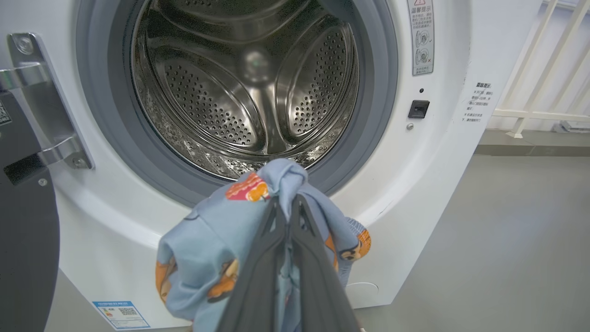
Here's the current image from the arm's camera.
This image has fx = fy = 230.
(1) Depth to the blue energy label at (120, 313), please. In m, please.
Solution: 0.373 meters
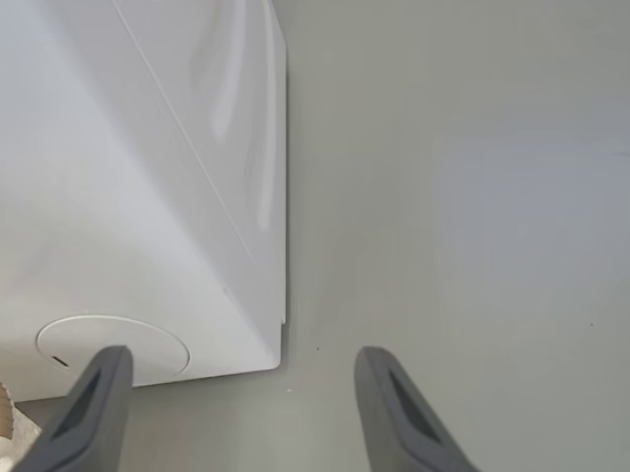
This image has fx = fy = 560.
(2) Depth to the round cap at (151, 348), please. In m, please.
Solution: 0.371 meters
